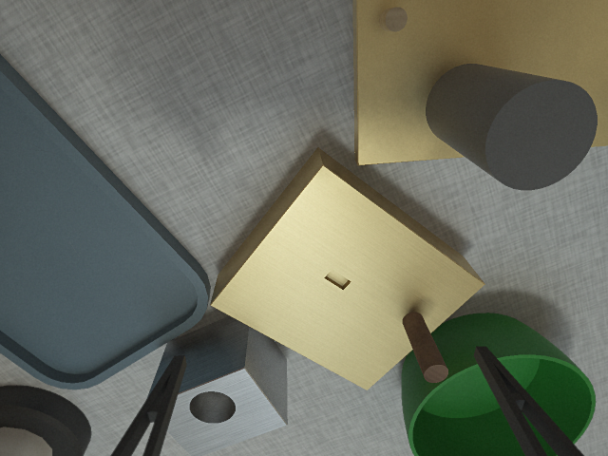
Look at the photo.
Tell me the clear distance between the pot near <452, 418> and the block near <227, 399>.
0.079 m
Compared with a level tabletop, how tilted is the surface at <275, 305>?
0 deg
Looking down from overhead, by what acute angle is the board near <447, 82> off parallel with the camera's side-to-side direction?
4 deg
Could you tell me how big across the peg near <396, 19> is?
0.010 m
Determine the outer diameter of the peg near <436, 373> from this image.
0.013 m
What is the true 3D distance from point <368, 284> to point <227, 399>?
0.117 m
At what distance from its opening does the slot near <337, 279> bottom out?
0.004 m
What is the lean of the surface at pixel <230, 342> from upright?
0 deg
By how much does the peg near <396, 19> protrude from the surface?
0.013 m
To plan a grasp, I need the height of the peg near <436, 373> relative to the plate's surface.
0.042 m
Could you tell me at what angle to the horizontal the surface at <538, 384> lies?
75 deg
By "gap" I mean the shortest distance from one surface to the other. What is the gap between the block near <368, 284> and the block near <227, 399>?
0.008 m
